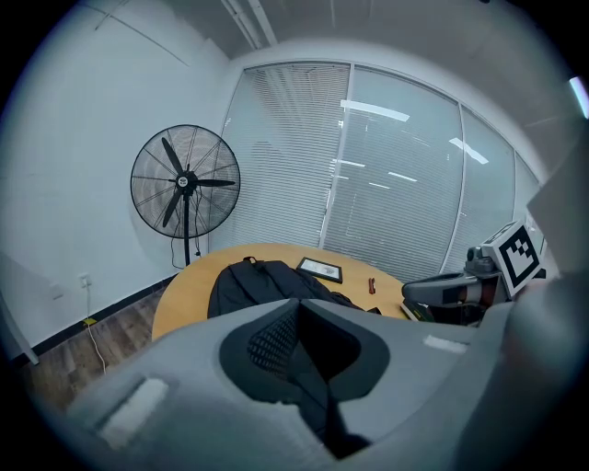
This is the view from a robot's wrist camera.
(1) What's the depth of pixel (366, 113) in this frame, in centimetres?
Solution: Maybe 78.8 cm.
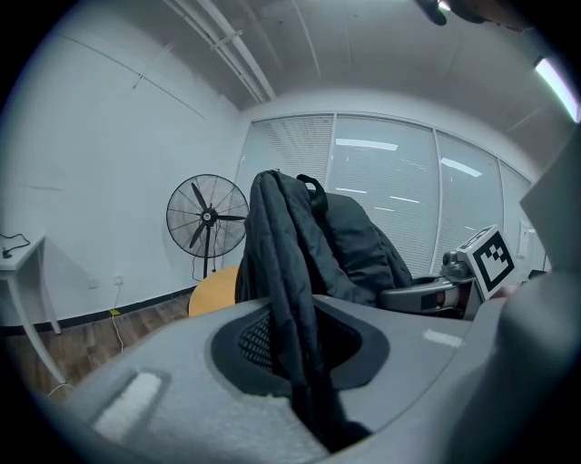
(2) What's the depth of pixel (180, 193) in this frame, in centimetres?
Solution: Maybe 98.2 cm.
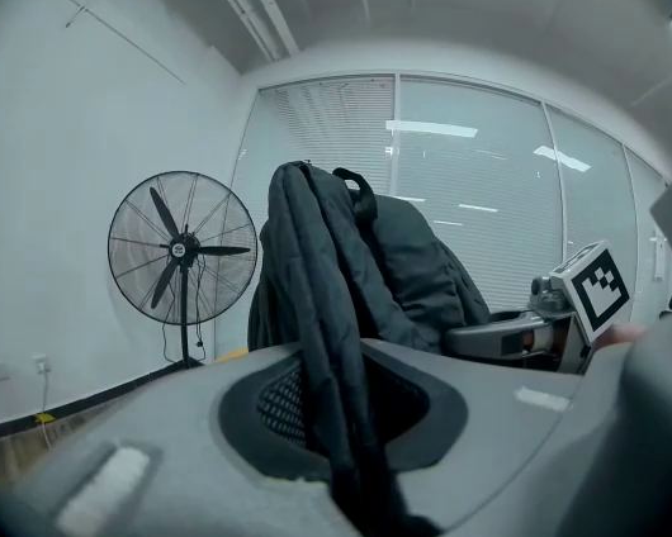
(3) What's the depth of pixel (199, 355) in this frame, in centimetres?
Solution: Maybe 111.6 cm.
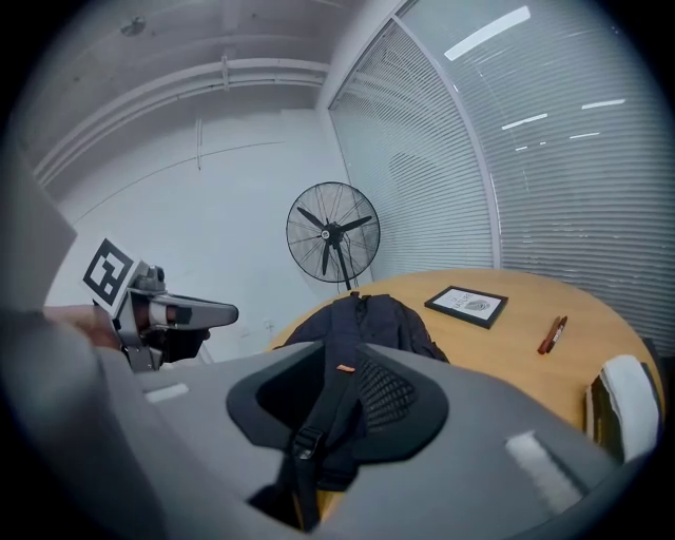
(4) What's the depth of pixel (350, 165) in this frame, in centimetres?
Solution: Maybe 130.5 cm.
